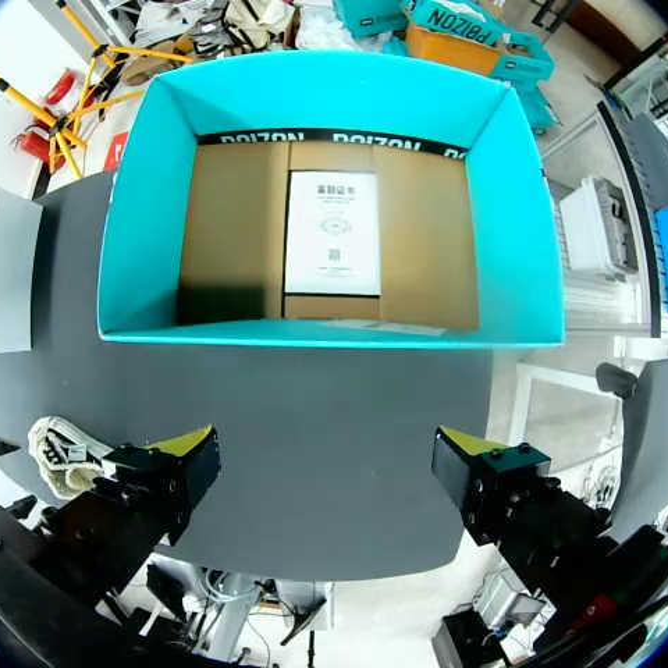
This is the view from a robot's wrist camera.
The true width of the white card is 111 mm.
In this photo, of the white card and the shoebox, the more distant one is the white card.
